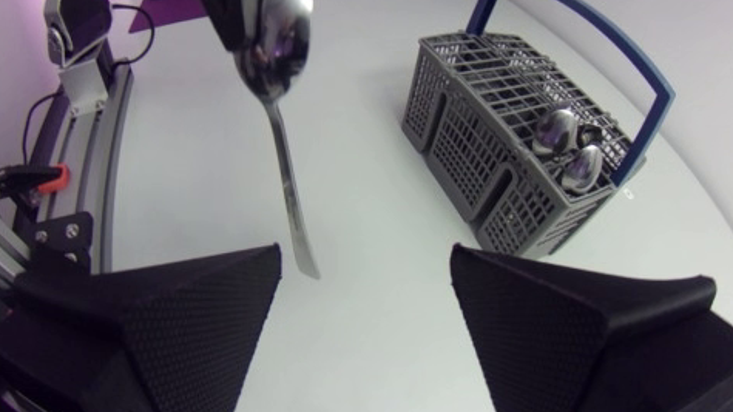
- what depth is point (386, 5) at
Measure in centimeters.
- About 63.1 cm
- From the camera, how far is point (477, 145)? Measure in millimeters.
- About 293 mm
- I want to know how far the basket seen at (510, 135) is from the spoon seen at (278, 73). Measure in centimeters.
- About 20.5 cm
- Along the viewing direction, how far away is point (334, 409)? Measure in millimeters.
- About 231 mm
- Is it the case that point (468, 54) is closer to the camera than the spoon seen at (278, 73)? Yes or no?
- No
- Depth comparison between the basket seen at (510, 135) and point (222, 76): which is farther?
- Point (222, 76)
